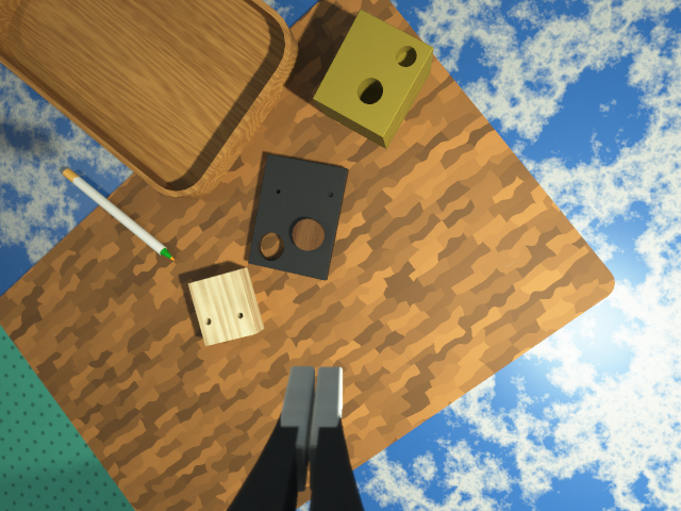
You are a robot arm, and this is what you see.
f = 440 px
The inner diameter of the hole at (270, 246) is 1 in.
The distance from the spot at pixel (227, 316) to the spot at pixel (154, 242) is 4 in.
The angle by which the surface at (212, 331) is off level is 0°.
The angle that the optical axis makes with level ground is 80°.
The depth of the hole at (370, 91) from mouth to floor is 1 in.
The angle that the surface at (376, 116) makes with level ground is 0°.
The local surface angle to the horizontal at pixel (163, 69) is 0°.
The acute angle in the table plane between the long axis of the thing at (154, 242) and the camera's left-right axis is 37°.
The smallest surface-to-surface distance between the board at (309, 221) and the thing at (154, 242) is 3 in.
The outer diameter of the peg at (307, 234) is 1 in.
